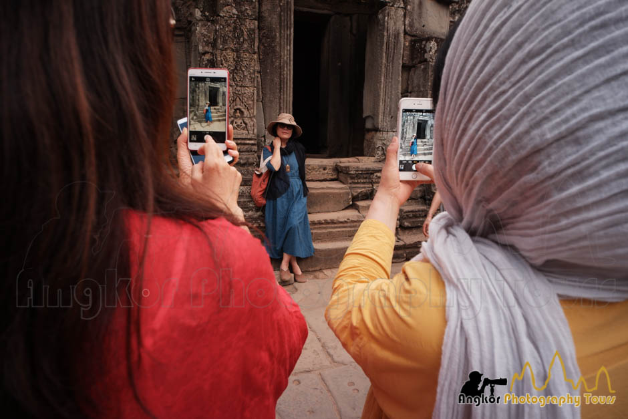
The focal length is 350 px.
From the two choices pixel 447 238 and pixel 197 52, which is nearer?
pixel 447 238

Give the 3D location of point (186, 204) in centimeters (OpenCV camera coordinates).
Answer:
(-20, -1, 56)

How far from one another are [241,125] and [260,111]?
42 centimetres

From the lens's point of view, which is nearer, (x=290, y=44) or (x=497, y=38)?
(x=497, y=38)

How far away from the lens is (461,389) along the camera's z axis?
612 millimetres

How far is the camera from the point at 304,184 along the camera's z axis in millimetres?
4188

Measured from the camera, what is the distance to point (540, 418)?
59 centimetres

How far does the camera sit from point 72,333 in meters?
0.46

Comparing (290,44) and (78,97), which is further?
(290,44)

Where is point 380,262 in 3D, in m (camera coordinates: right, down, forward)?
(0.17, 0.14, 0.93)

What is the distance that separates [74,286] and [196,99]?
1668 millimetres

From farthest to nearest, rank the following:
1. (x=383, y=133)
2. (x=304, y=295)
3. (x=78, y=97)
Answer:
(x=383, y=133) > (x=304, y=295) > (x=78, y=97)

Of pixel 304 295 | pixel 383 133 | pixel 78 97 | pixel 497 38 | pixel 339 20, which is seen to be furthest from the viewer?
pixel 339 20

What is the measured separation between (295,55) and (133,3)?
378 inches

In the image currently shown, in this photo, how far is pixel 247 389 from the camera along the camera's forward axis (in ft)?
2.04

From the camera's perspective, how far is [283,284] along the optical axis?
3.90 metres

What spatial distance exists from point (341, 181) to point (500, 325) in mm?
4544

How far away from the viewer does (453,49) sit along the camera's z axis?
67cm

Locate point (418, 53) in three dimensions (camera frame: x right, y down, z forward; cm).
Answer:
(157, -235, 533)

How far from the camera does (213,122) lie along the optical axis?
6.20 ft

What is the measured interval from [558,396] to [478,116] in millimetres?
479

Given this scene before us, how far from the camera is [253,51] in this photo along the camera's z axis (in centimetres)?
434

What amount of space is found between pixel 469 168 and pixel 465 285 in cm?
21
